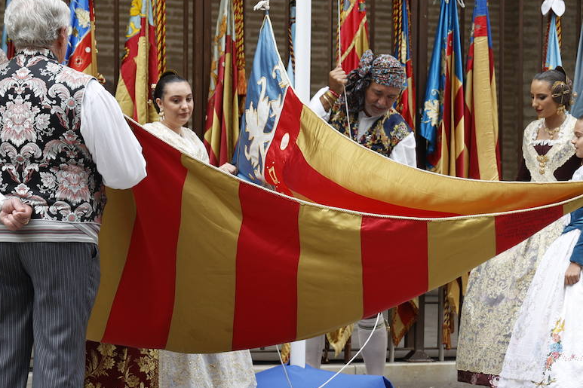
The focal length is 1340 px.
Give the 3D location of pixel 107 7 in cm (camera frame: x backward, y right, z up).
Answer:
(-1283, -174, 176)

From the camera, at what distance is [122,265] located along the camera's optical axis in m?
5.09

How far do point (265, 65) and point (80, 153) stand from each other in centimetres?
301

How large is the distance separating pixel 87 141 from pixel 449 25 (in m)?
4.02

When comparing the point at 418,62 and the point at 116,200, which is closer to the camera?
the point at 116,200

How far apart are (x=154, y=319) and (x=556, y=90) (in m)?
2.73

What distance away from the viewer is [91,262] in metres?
4.63

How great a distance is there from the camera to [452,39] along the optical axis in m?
8.06

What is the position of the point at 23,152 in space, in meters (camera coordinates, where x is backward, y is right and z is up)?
(-4.50, -0.89, 0.14)

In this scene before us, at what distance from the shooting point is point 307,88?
6.95 metres

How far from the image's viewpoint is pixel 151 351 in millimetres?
6155

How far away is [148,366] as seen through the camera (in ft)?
20.2

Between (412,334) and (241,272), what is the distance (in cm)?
319

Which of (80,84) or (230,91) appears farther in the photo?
(230,91)

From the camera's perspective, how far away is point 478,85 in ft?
26.3

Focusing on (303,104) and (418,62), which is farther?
(418,62)

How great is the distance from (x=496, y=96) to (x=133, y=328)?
12.2ft

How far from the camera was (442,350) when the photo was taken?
8.16 meters

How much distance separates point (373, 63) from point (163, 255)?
7.55 ft

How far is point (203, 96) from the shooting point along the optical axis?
7.68 meters

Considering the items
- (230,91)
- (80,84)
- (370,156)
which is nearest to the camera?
(80,84)

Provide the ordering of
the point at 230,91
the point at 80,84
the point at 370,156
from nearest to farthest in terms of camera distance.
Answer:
the point at 80,84 → the point at 370,156 → the point at 230,91

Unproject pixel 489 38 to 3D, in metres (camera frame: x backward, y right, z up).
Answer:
(-8.06, 1.19, 0.94)
